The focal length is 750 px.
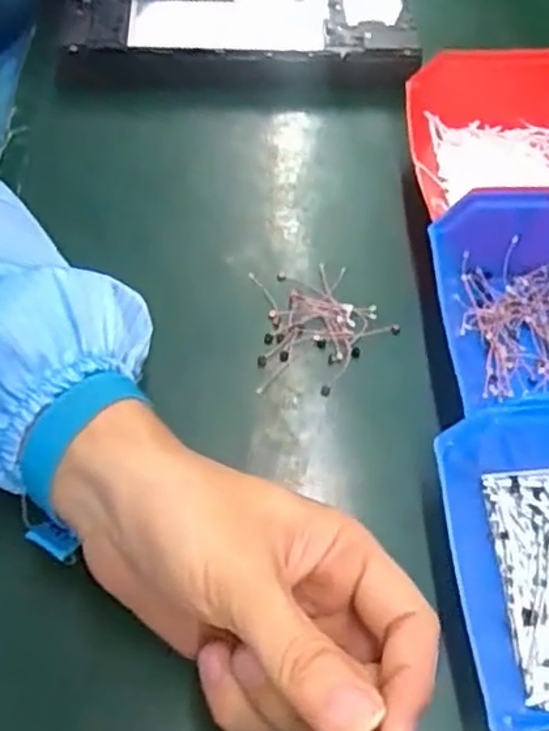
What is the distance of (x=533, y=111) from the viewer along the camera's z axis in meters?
0.472

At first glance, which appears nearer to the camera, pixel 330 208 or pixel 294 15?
pixel 330 208

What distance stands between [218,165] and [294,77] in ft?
0.277

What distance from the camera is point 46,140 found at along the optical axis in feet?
1.613

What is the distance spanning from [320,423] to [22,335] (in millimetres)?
158

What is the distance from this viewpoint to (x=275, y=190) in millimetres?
464

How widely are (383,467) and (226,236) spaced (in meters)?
0.172

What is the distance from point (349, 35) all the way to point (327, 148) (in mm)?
90

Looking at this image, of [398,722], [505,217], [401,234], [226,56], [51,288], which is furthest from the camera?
[226,56]

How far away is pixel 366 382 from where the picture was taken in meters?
0.401

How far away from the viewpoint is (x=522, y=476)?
1.196 feet

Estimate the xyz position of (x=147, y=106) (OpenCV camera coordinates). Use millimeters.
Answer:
(-85, -177, 502)

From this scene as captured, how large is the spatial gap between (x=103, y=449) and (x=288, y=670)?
4.10 inches

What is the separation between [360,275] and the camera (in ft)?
1.395

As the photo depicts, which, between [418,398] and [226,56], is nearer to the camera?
[418,398]

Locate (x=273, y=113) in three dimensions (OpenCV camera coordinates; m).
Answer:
(0.000, -0.172, 0.496)

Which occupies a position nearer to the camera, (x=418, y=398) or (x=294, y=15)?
(x=418, y=398)

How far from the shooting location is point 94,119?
19.66 inches

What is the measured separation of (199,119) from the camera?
1.635ft

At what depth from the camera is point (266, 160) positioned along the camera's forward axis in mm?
474

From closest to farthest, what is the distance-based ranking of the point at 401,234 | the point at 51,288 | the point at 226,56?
the point at 51,288 → the point at 401,234 → the point at 226,56

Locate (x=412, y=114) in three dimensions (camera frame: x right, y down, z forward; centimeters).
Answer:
(8.9, -16.2, 46.4)

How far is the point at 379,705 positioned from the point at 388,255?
269 millimetres
